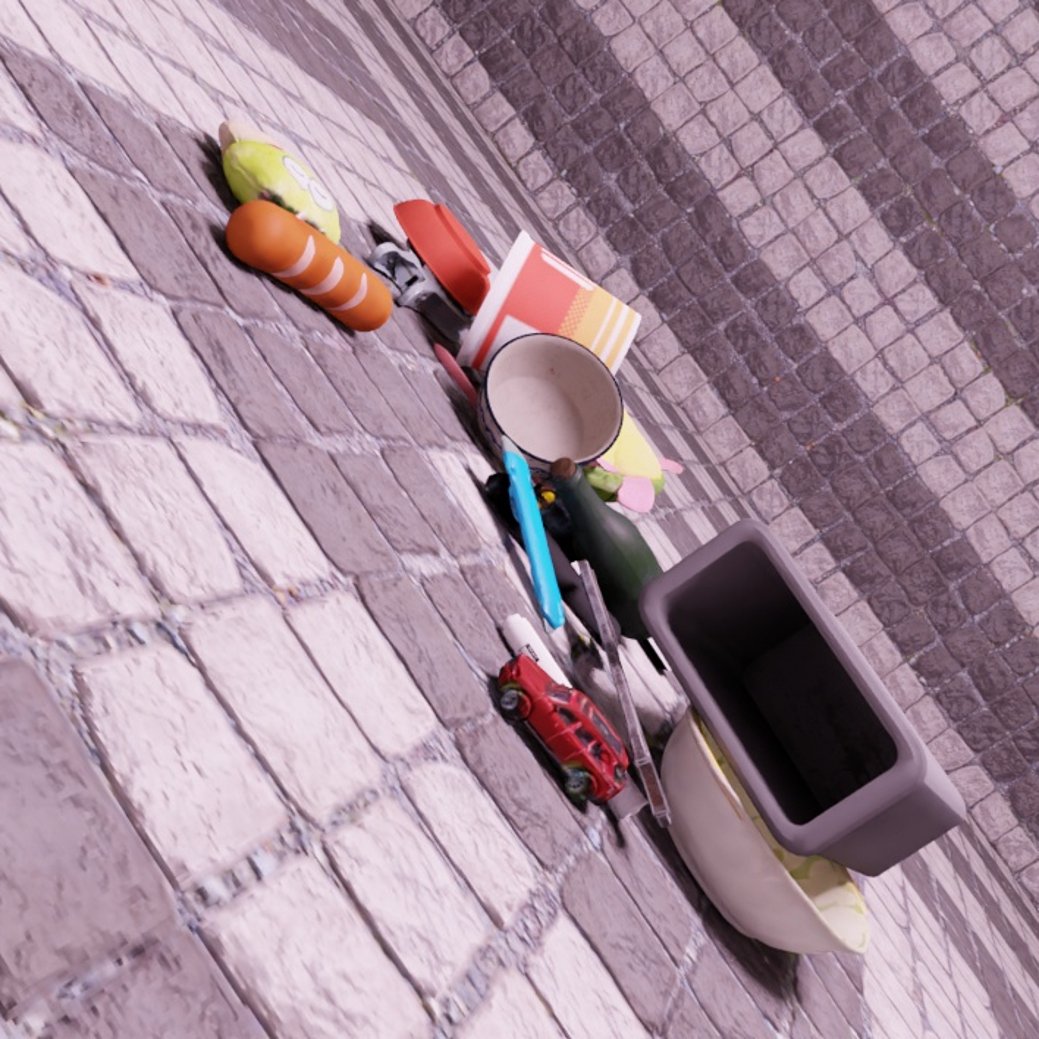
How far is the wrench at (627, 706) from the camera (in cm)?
83.4
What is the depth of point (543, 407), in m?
1.033
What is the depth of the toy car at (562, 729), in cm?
71.2
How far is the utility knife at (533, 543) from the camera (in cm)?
91.5
